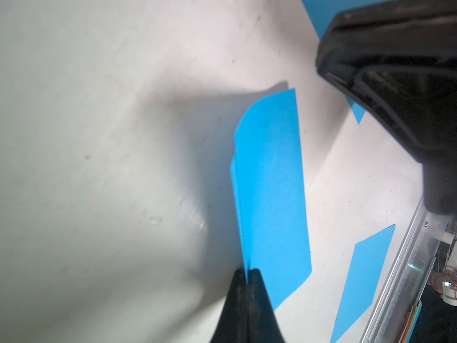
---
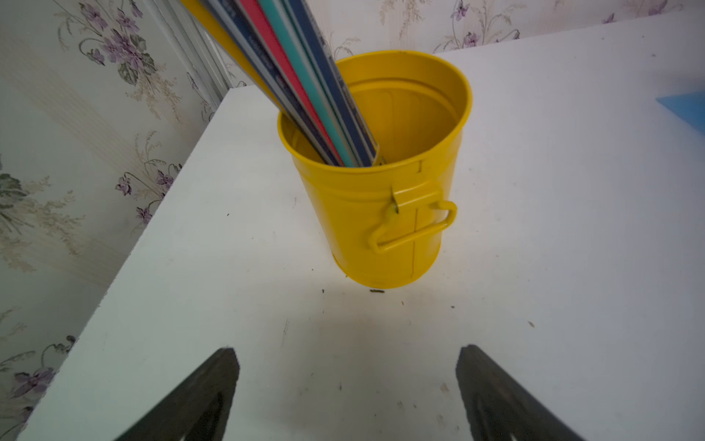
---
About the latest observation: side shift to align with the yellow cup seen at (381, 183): Right: 14 millimetres.
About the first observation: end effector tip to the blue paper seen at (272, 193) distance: 41 millimetres.
